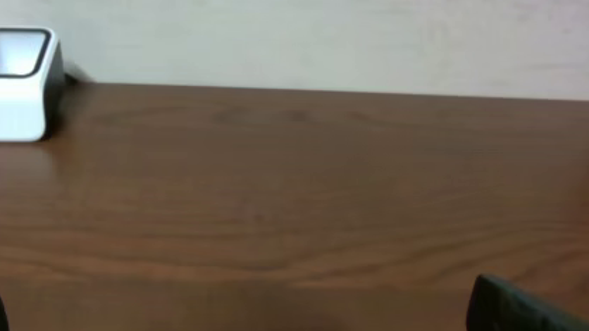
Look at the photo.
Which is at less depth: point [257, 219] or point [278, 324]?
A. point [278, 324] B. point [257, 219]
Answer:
A. point [278, 324]
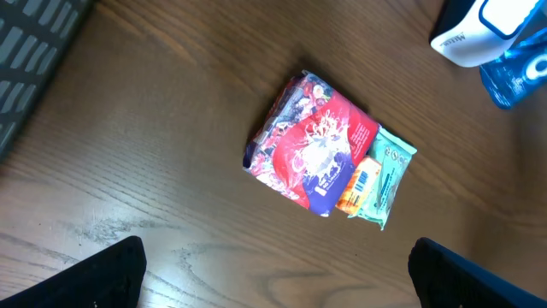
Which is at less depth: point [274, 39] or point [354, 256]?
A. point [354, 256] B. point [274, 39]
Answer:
B. point [274, 39]
